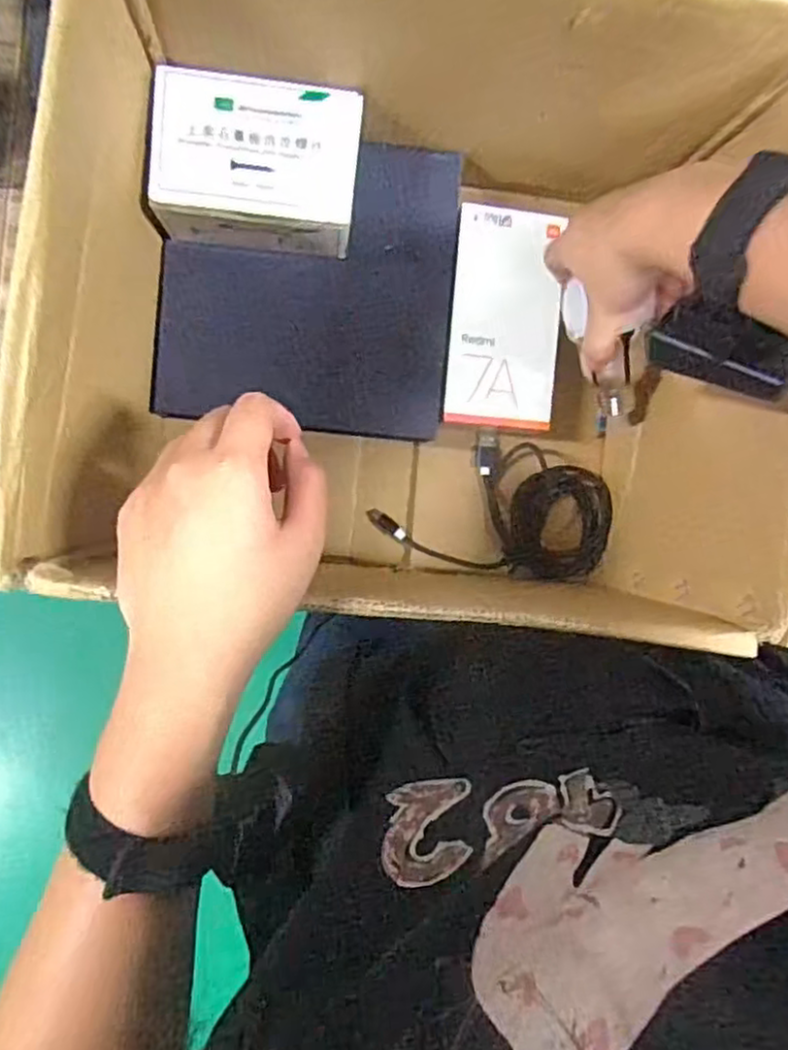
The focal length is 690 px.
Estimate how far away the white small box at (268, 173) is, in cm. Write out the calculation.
Edge pixels: (147, 153), (356, 176)
True span ≈ 13.7 cm
Span in the image = sqrt((356 - 147)^2 + (176 - 153)^2) = 210 px
Depth = focal length * true span / span in the image = 690 * 13.7 / 210 = 45.0 cm
